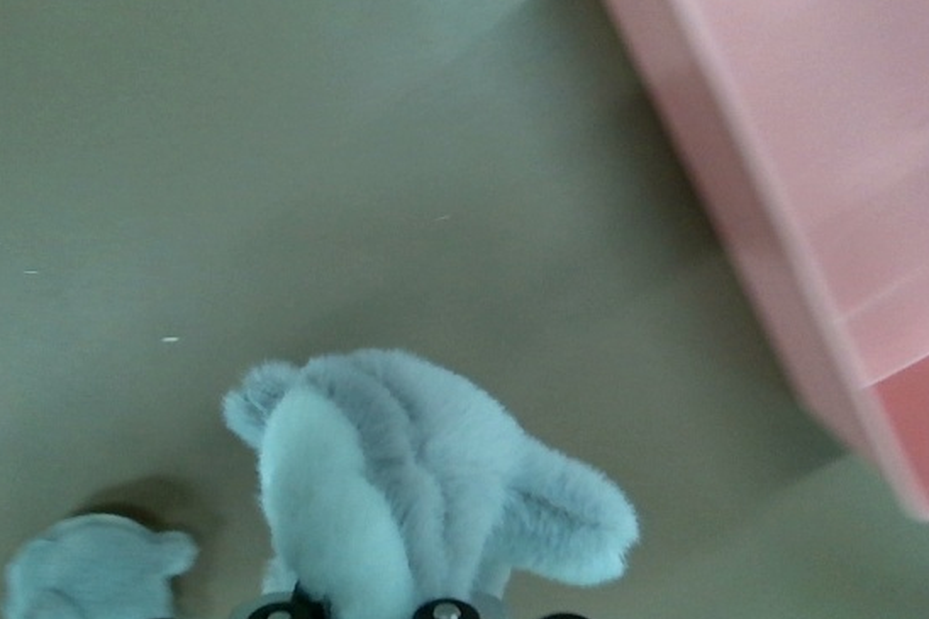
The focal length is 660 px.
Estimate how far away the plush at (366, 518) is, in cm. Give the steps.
Actual span ≈ 6.5 cm
Opposite edges: (262, 588), (515, 420)
Span in the image = √((515 − 262)² + (588 − 420)²) = 304 px
Depth = focal length × actual span / span in the image = 660 × 6.5 / 304 = 14.1 cm
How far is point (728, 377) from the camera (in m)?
0.388
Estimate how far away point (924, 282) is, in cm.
37.5
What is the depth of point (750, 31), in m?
0.336
